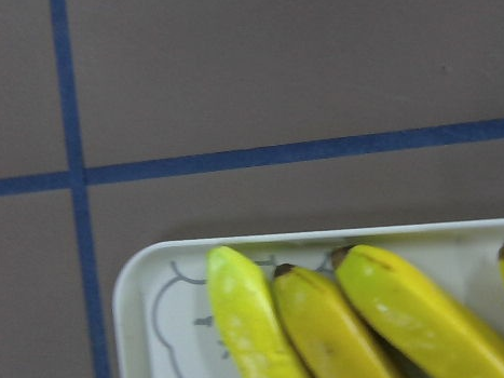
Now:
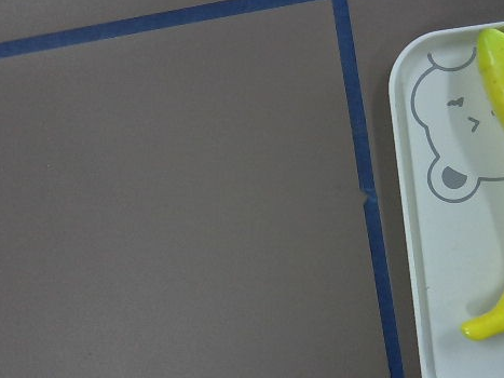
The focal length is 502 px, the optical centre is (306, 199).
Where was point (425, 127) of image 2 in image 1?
[169, 348]
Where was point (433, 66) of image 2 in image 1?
[177, 276]
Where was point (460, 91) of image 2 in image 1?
[209, 308]
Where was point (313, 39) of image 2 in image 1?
[51, 235]
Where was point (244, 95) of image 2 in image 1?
out of view
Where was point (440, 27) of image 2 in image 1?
[189, 231]
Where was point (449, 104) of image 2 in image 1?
[196, 322]
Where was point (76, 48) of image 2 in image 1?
out of view
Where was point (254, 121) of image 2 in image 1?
out of view
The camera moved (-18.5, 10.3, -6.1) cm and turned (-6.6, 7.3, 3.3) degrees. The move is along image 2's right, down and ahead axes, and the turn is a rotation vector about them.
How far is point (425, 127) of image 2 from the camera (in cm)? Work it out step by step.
Match in image 1: (169, 348)
Lens distortion: small
Corrected for the turn = (169, 348) rotated by (6.6, -7.3, -3.3) degrees = (110, 301)
Disparity in x = 110 − 425 = -315 px
Pixels from centre = 110 − 306 = -196 px
Depth = (focal length × move right − pixels from centre × move ahead) / disparity = (502 × (-18.5) − (-196) × (-6.1)) / (-315) = (-9287 − 1195.6) / (-315) = -10482.6 / (-315) = 33.3 cm
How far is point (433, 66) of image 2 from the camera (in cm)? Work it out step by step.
Match in image 1: (177, 276)
Lens distortion: small
Corrected for the turn = (177, 276) rotated by (6.6, -7.3, -3.3) degrees = (111, 229)
Disparity in x = 111 − 433 = -322 px
Pixels from centre = 111 − 306 = -195 px
Depth = (focal length × move right − pixels from centre × move ahead) / disparity = (502 × (-18.5) − (-195) × (-6.1)) / (-322) = (-9287 − 1189.5) / (-322) = -10476.5 / (-322) = 32.5 cm
